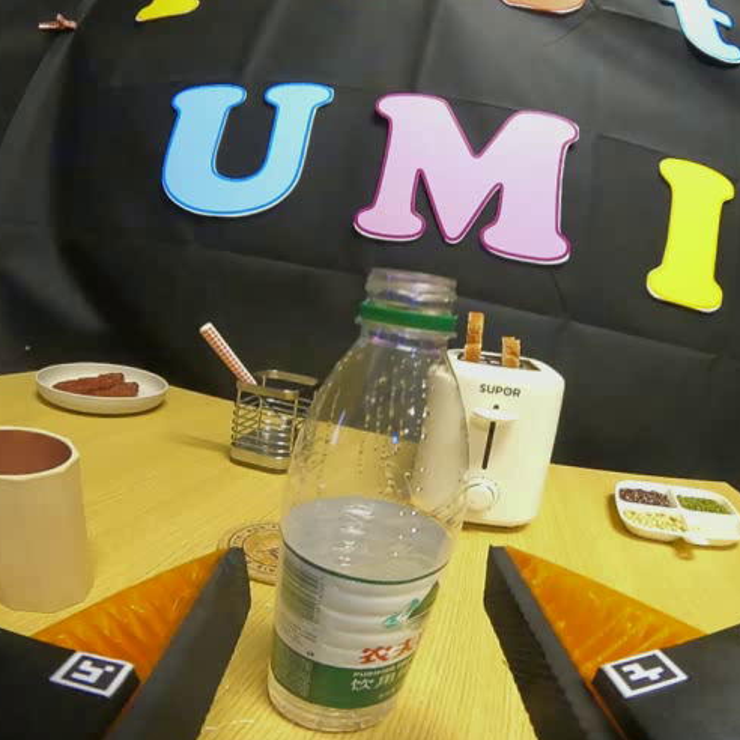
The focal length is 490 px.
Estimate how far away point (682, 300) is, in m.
0.686
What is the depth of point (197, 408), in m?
0.679
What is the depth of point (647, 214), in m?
0.687
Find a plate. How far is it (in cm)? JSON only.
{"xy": [98, 405], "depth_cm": 55.4}
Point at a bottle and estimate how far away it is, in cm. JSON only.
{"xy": [379, 460], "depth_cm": 14.6}
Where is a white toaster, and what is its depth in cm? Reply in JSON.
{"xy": [513, 397], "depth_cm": 38.7}
